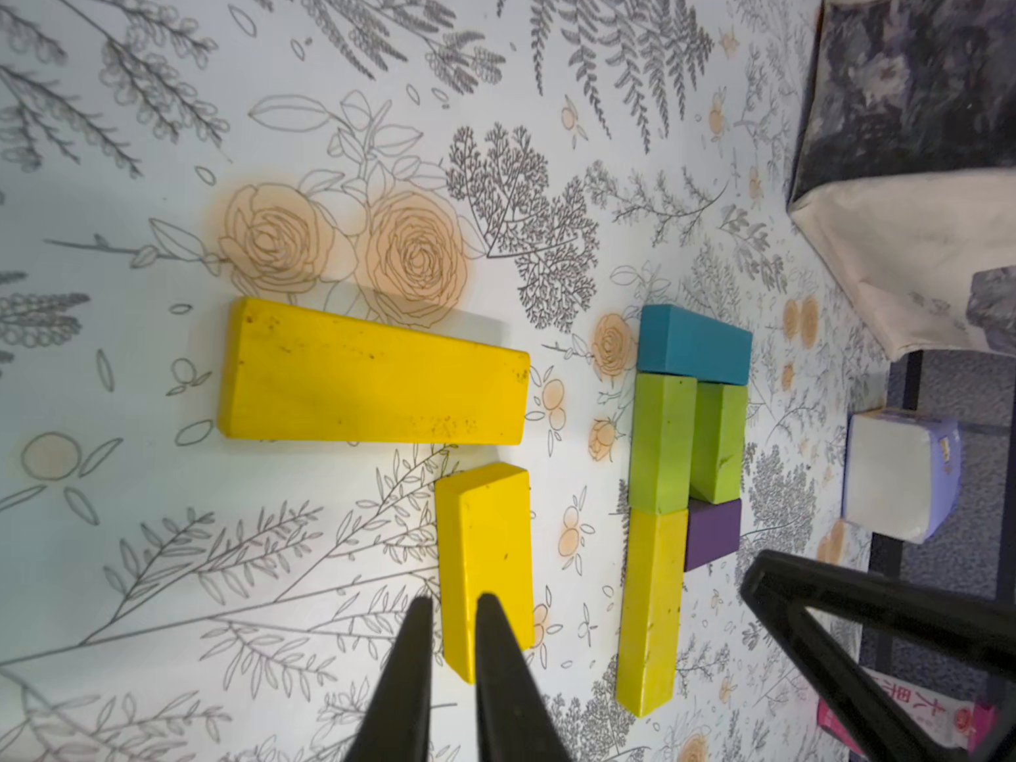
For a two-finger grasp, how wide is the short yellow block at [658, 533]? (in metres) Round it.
Somewhere near 0.03 metres.
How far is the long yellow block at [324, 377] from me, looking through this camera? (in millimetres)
That's 108 millimetres.
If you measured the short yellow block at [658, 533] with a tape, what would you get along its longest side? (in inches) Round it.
My estimate is 3 inches.
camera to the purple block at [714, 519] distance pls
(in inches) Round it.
It's roughly 9 inches from the lens.
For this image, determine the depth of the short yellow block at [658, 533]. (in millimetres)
203 millimetres or so.
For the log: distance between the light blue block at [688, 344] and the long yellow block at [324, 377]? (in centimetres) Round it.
Around 18 centimetres.
